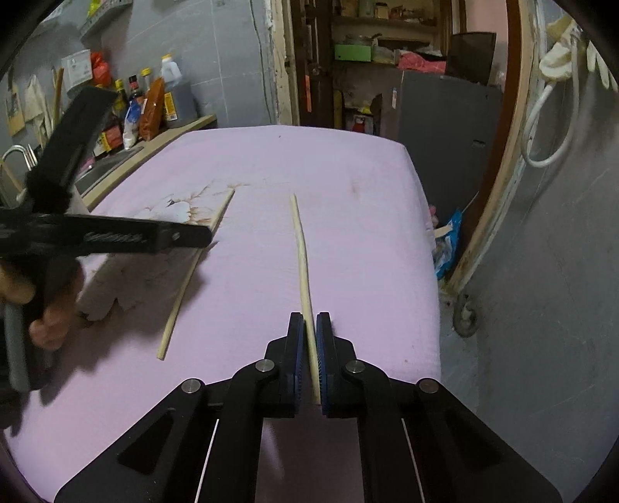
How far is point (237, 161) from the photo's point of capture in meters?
0.299

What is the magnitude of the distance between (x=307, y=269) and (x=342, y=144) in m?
0.238

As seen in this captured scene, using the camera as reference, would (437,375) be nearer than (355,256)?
Yes

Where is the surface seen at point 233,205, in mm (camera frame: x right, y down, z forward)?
(-75, -54, 231)

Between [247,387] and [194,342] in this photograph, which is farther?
[194,342]

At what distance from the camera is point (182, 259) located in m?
0.184

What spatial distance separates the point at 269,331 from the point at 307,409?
0.052 m

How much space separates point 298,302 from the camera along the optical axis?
150mm

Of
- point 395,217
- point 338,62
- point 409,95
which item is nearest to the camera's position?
point 395,217

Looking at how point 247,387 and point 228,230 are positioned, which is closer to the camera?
point 247,387

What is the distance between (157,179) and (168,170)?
2.7cm

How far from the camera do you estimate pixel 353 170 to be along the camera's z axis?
265mm

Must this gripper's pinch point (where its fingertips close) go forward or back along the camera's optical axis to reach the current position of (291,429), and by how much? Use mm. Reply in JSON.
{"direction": "back", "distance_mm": 31}

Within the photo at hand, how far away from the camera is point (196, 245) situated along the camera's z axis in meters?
0.178

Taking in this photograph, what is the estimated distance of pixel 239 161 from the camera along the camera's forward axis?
299mm

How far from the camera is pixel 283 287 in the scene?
0.159m

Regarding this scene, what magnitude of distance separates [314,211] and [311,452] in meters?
0.186

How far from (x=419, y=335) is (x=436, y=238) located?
1.036 m

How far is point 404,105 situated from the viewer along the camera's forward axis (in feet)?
2.423

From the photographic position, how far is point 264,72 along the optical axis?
498mm

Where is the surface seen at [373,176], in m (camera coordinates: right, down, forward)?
(0.075, -0.093, 0.253)

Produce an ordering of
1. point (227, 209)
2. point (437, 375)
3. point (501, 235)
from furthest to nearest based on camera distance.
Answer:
point (501, 235), point (227, 209), point (437, 375)

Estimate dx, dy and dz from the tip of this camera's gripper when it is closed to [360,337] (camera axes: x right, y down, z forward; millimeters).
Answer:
(29, 9, -1)

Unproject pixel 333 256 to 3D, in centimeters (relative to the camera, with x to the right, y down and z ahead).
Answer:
(1.9, -0.1, 17.3)

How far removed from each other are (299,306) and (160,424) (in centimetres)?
10.9

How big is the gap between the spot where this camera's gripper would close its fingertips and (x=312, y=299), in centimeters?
2.3

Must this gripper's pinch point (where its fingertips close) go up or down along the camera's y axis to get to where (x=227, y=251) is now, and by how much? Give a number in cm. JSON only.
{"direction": "up", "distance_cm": 4.2}
